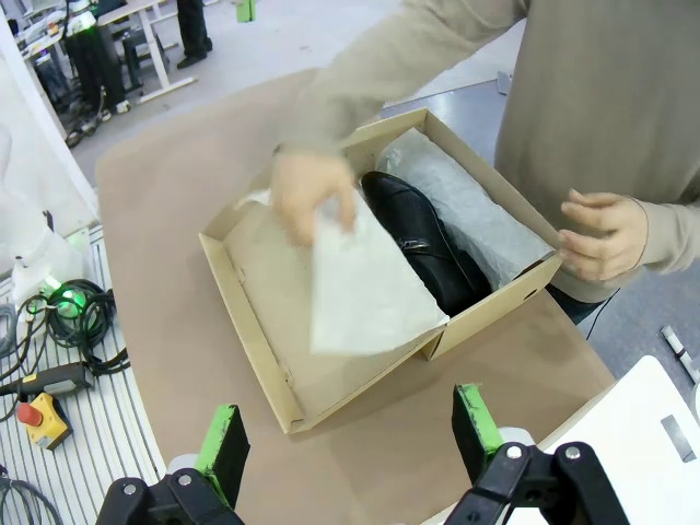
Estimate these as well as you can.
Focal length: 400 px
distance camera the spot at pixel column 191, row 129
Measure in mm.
832 mm
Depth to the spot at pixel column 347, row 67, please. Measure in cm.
42.0 cm
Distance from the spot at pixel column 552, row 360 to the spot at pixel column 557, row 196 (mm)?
222 mm
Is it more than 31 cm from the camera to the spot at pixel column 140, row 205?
Yep
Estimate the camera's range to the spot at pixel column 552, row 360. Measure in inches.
17.8 in
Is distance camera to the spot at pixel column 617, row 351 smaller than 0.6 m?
Nope
